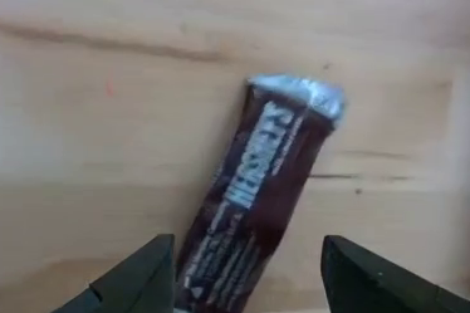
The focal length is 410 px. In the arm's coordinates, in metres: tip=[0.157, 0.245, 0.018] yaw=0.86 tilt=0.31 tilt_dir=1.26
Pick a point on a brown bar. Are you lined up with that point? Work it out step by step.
Brown bar: pixel (249, 223)
Spot straight below the gripper: (237, 235)
Offset right in the image ≈ 0.004 m
Offset up in the image ≈ 0.003 m
Image right, in the arm's axes = (cos(yaw), sin(yaw)) = (cos(0.86), sin(0.86)) = (0.652, 0.758)
Image up, in the arm's axes = (-sin(yaw), cos(yaw)) = (-0.758, 0.652)
Move = offset right * image right + offset up * image up = 0.004 * (0.652, 0.758) + 0.003 * (-0.758, 0.652) = (0.000, 0.005) m
Goal = tip + move = (0.157, 0.245) + (0.000, 0.005) = (0.157, 0.250) m
Length of the move = sqrt(0.000^2 + 0.005^2) = 0.005 m
Lined up (within 0.02 m)? 0.005 < 0.02, so yes
